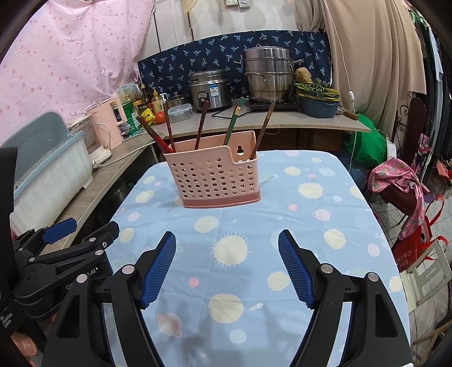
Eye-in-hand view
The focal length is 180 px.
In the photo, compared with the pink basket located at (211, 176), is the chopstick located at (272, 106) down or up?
up
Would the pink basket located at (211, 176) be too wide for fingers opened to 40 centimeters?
No.
